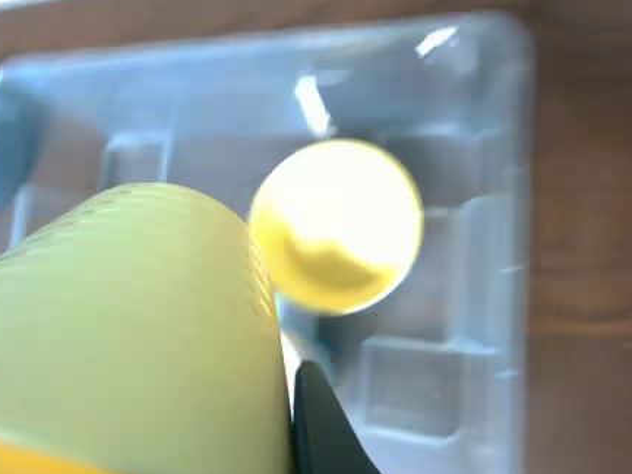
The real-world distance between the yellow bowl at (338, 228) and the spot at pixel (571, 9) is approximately 25 cm.
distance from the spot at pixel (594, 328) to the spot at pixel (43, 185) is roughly 45 cm
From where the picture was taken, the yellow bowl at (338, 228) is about 37 cm away.
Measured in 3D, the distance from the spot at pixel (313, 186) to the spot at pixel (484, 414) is 21 cm.
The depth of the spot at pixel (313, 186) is 37 cm.
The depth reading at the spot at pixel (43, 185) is 39 cm.
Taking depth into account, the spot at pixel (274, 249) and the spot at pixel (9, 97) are 24 cm apart.
